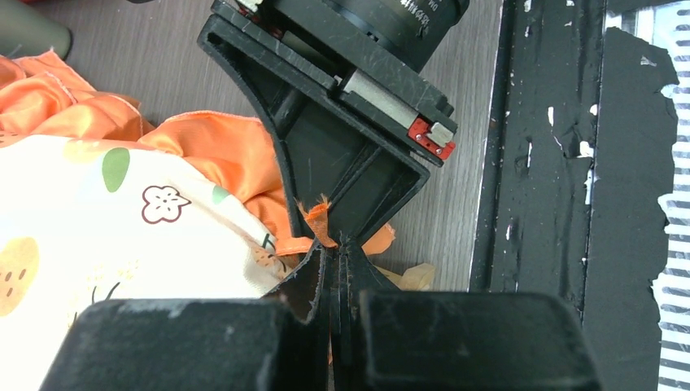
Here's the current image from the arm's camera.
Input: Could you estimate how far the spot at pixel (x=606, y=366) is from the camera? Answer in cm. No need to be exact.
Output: 22cm.
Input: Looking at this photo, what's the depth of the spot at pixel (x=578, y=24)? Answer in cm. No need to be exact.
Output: 26cm.
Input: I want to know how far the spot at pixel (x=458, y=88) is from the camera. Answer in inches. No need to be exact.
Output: 11in.
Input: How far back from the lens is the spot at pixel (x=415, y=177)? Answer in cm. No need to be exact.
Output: 14cm.
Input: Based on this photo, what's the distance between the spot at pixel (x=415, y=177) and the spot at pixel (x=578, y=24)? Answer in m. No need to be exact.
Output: 0.22m.
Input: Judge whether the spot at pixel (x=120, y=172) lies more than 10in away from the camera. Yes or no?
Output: No.
